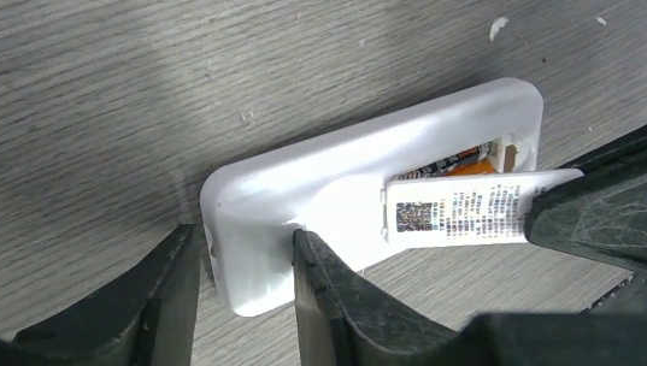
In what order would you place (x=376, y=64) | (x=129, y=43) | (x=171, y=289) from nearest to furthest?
(x=171, y=289) → (x=129, y=43) → (x=376, y=64)

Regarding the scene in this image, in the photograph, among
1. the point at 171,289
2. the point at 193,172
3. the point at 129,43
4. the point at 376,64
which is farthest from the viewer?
the point at 376,64

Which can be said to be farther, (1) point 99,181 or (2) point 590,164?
(2) point 590,164

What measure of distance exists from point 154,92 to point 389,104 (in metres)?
0.084

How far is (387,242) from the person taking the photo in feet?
0.576

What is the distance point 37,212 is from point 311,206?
76 mm

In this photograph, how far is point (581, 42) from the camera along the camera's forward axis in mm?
235

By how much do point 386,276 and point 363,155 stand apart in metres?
0.071

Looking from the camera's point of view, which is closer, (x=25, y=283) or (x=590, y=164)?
(x=25, y=283)

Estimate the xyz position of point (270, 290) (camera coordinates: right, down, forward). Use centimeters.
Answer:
(-1.7, 3.3, 16.1)

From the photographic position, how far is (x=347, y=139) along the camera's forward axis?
162mm

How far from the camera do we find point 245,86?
147 mm

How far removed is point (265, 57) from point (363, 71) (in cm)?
3.7

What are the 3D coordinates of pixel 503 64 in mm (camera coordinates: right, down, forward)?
(68, -46, 210)

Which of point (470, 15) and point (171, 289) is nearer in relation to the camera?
point (171, 289)

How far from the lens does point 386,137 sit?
6.50 inches

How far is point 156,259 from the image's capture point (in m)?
0.112

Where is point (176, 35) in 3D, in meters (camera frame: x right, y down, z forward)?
(-0.038, -0.038, 0.131)

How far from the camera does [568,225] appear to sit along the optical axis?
0.161m

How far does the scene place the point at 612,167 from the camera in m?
0.156

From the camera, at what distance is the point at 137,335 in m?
0.073

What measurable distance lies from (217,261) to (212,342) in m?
0.039

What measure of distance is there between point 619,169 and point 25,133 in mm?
157
